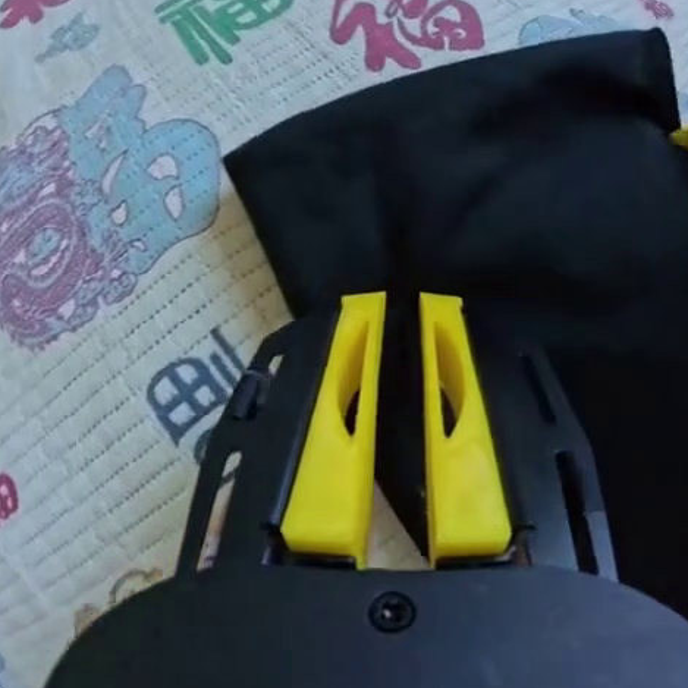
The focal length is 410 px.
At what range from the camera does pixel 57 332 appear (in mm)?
281

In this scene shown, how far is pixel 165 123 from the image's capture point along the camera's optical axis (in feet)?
0.987

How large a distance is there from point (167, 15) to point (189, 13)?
0.027 m

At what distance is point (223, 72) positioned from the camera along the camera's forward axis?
307mm

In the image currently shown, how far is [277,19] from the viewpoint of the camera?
1.030 feet

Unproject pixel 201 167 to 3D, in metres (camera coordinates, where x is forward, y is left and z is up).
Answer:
(0.294, 0.114, 0.132)

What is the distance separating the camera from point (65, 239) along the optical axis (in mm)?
290

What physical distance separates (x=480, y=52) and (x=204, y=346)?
0.349 meters

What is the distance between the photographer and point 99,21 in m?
0.327

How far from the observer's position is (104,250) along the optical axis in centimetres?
28.8

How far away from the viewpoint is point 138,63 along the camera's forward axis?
1.030ft

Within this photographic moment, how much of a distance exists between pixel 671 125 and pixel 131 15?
1.873ft

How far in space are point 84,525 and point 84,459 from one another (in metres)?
0.050

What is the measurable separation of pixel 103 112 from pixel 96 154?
47 millimetres

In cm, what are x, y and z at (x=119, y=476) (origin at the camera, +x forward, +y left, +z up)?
(26.8, 16.1, -9.6)

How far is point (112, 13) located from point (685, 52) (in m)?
0.715

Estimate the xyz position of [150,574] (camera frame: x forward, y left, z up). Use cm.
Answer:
(25.8, 14.1, -16.5)

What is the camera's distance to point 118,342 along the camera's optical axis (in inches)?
11.01
